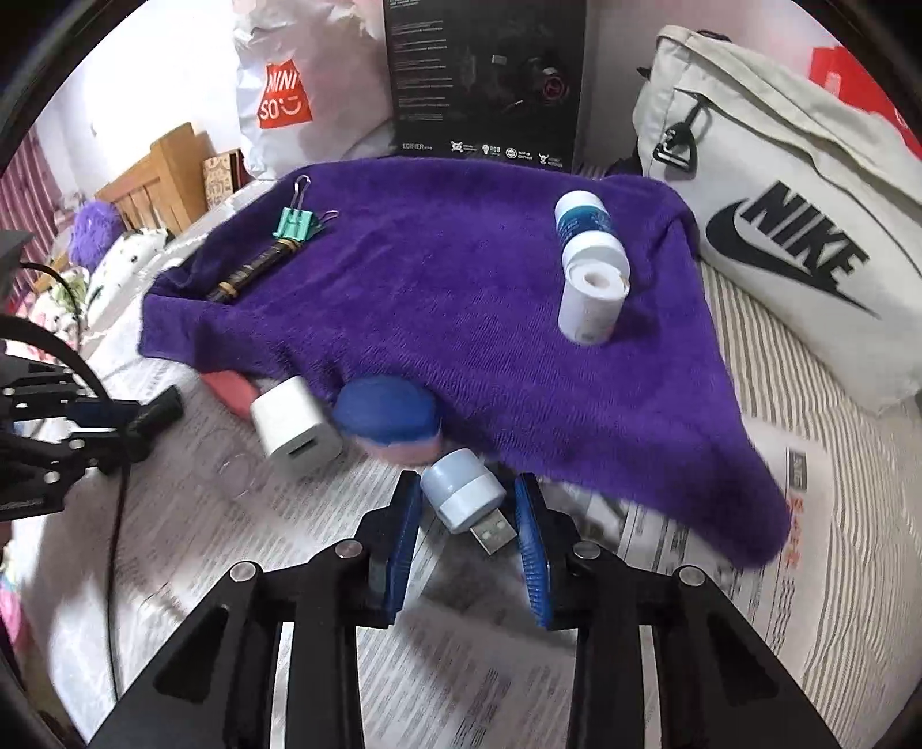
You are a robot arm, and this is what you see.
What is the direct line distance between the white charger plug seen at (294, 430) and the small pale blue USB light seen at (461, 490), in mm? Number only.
64

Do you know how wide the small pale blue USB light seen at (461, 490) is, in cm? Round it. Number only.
2

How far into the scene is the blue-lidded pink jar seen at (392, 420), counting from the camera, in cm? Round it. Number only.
11

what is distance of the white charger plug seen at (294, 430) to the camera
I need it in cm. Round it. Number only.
12

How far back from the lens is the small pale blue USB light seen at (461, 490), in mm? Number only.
109

